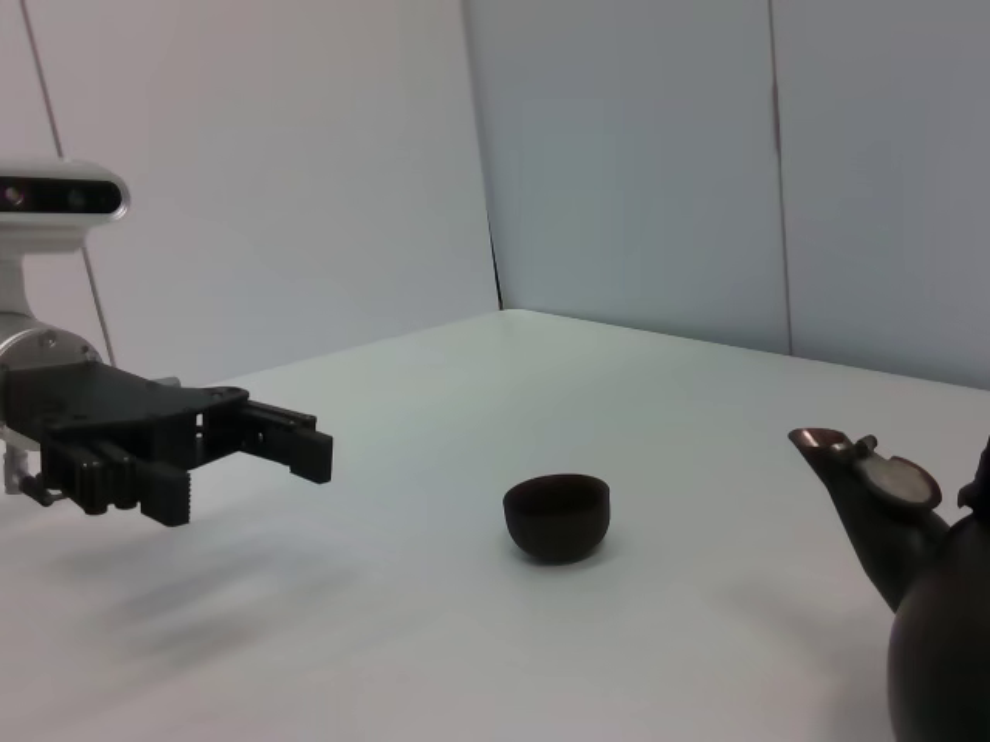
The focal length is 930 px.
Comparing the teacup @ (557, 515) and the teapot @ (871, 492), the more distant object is the teacup.
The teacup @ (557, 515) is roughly 4.9 centimetres across.
